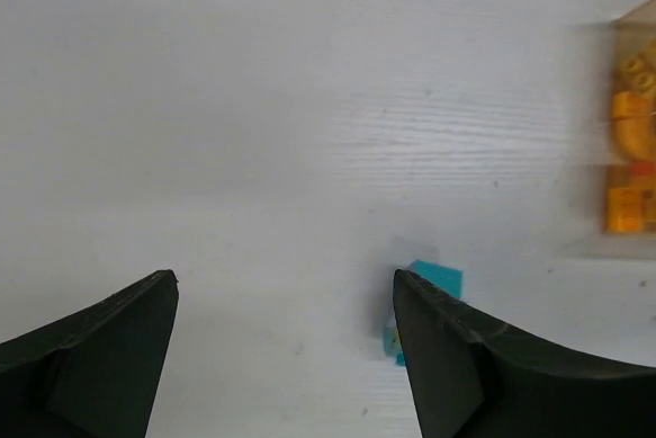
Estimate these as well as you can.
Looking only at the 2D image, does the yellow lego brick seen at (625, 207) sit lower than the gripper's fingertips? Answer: no
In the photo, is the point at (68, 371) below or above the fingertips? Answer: below
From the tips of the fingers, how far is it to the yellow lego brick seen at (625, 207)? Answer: 27.5 centimetres
